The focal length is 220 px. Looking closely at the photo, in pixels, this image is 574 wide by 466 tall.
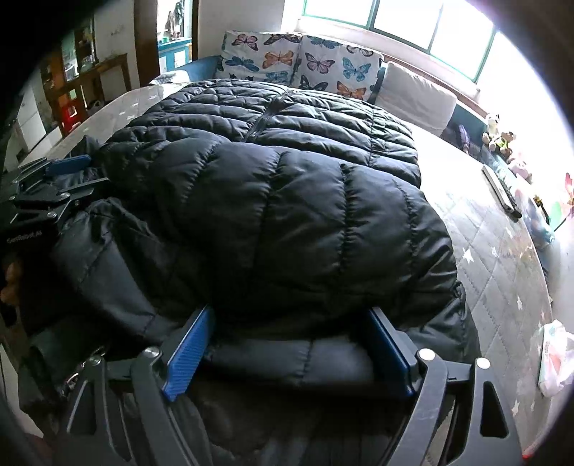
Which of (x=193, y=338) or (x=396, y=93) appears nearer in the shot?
(x=193, y=338)

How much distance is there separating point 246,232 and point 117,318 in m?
0.09

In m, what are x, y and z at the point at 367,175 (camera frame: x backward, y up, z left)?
(-0.132, 0.046, -0.053)

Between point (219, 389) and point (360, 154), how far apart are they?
23.4cm

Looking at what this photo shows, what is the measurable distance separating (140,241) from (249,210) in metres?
0.07

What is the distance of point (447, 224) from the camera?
212 millimetres

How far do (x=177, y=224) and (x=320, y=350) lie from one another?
0.351ft

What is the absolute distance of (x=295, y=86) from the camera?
45.64 inches

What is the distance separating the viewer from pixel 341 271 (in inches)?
4.19

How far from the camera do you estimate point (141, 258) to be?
114mm

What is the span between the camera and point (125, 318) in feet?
0.31

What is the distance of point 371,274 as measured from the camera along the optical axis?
0.352 feet

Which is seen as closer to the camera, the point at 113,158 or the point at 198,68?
the point at 113,158

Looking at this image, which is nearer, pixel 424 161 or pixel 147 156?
pixel 147 156

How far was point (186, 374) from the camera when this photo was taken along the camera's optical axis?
0.230ft

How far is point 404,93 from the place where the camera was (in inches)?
39.67

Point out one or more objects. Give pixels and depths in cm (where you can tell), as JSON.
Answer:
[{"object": "plastic bag", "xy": [553, 358]}, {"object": "thick bulge", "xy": [287, 214], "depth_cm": 11.4}]

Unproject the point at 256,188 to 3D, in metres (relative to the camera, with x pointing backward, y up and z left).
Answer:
(-0.119, 0.031, 0.017)
